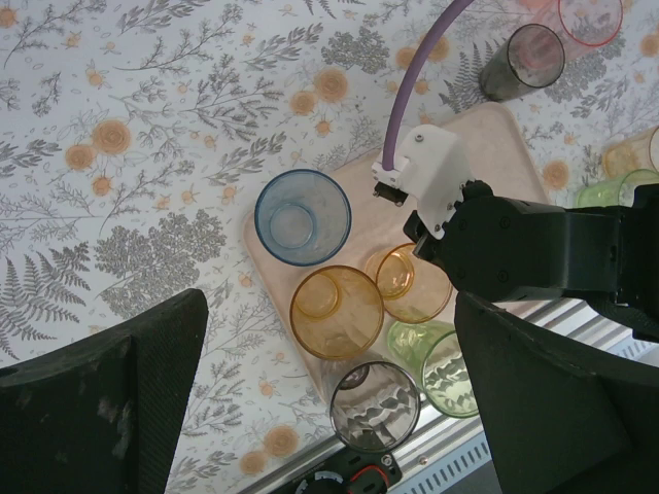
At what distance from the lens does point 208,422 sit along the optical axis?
470 mm

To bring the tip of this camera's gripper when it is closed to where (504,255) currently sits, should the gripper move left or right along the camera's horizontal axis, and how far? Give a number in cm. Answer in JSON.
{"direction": "right", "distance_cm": 9.0}

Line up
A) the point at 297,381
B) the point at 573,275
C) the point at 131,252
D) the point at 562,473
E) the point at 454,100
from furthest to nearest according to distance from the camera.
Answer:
the point at 454,100
the point at 297,381
the point at 131,252
the point at 573,275
the point at 562,473

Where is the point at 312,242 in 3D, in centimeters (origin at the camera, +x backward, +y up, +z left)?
(-47.4, 0.7, 1.5)

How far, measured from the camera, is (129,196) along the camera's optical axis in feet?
1.490

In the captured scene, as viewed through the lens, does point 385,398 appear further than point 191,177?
No

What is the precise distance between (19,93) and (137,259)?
22.0 cm

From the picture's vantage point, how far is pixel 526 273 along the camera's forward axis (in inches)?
7.62

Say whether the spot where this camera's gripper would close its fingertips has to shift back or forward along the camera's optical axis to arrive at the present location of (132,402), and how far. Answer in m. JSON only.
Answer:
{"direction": "back", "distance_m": 0.055}

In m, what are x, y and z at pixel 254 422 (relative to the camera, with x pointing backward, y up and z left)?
(-0.479, -0.208, 0.084)

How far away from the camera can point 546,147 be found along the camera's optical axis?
1.776 feet

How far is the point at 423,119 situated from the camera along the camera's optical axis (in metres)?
0.512

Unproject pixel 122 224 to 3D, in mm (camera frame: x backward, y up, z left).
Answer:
(-453, 26, 230)

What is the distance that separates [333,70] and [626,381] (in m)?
0.492

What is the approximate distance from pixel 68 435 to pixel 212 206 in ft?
1.363

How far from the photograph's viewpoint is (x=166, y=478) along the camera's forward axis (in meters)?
0.115

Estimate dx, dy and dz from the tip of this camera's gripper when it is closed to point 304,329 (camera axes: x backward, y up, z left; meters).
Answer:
(-0.201, -0.052, 0.020)

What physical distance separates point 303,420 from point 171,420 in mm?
406

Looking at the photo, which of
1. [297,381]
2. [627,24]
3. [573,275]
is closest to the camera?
[573,275]

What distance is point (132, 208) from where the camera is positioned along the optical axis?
455 mm

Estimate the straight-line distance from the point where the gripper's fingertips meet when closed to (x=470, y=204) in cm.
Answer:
11.6

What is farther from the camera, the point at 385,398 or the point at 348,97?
the point at 348,97

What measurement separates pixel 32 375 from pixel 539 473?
0.104 meters

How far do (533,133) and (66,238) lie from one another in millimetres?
593

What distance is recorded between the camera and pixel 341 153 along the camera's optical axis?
0.495m

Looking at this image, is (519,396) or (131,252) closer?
(519,396)

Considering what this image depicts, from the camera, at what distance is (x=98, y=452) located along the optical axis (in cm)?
8.0
